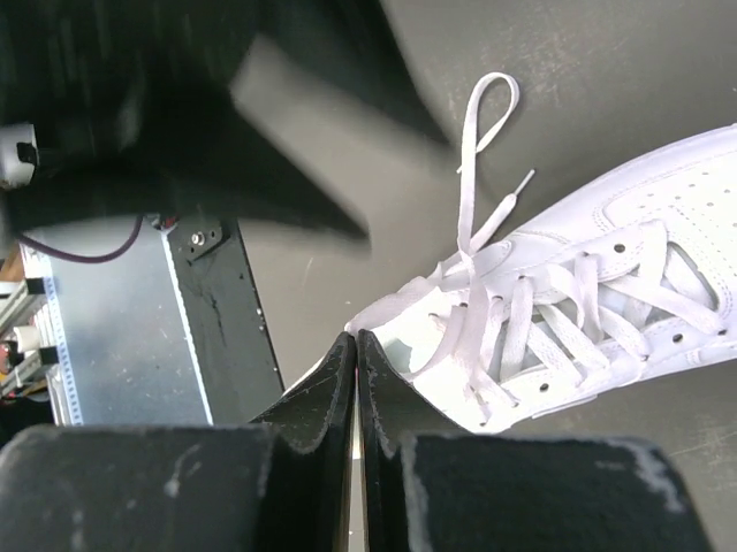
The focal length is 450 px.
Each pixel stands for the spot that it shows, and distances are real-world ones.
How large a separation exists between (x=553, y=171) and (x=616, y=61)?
6.3 cm

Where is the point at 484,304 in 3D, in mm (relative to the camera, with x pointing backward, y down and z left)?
(-186, 10, -48)

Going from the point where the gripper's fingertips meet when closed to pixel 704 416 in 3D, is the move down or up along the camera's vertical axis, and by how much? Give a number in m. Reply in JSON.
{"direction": "down", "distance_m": 0.048}

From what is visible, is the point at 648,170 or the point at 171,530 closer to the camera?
the point at 171,530

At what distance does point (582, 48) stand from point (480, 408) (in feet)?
0.665

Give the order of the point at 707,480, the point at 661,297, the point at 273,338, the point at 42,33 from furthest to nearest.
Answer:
the point at 273,338, the point at 707,480, the point at 661,297, the point at 42,33

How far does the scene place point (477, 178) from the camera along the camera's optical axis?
0.938ft

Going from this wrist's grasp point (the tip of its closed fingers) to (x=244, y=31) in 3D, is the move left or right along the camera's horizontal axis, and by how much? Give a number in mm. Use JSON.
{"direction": "left", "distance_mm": 26}

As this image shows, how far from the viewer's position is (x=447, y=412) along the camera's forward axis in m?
0.187

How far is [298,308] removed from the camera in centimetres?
39.3

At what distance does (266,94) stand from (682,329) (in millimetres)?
363

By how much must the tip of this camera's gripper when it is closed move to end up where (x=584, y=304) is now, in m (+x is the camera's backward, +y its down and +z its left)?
(-0.020, -0.011, -0.085)

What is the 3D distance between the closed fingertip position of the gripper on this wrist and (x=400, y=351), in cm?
5.7

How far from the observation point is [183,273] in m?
0.492

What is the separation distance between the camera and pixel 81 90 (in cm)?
10.6

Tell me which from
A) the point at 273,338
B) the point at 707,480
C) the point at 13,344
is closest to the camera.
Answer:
the point at 707,480

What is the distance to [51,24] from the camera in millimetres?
86

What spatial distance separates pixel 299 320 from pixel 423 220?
14.8cm

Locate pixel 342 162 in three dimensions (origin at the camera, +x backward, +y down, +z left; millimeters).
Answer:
(-352, -92, 20)

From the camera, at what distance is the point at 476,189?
28.7cm

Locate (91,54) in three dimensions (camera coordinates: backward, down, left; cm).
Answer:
(-9.9, -5.0, 6.1)

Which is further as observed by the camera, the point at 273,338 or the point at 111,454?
the point at 273,338

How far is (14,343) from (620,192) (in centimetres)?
98.0

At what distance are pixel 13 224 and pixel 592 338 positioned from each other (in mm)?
185

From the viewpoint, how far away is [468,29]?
28.3 centimetres

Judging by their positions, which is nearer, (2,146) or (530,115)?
(2,146)

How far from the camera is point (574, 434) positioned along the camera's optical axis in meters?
0.260
